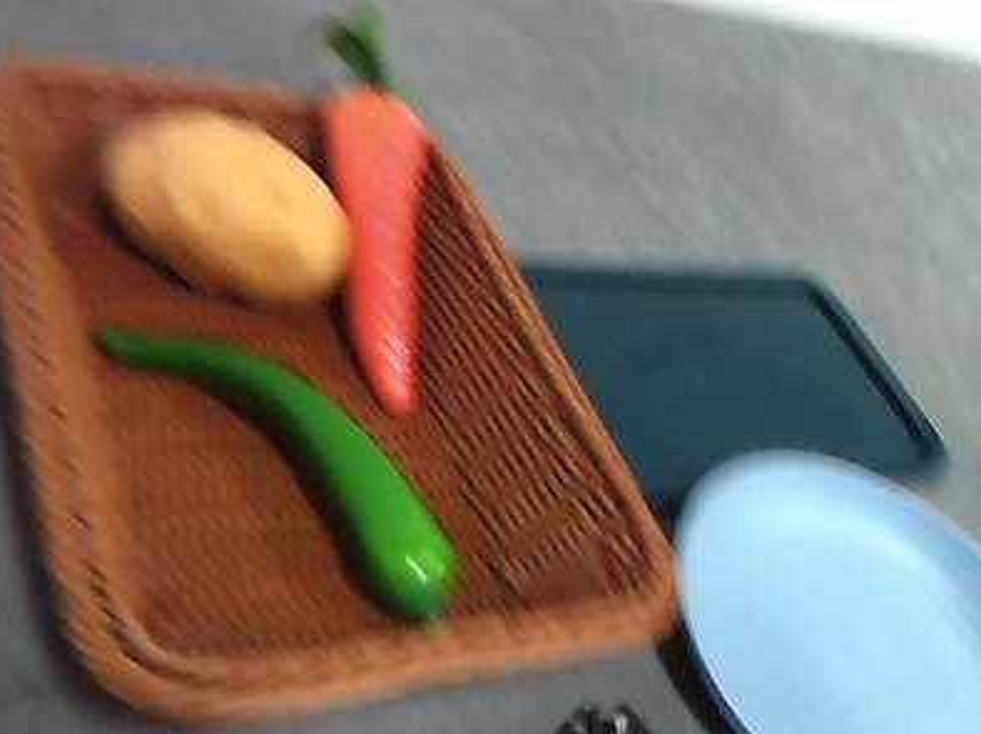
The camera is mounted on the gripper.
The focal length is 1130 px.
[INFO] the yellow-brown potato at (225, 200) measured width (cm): 6
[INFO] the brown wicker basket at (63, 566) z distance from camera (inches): 12
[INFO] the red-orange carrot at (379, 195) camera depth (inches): 18
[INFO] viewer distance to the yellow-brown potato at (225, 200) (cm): 42
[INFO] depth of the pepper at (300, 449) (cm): 40
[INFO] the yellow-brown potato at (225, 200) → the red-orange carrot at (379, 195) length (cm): 6
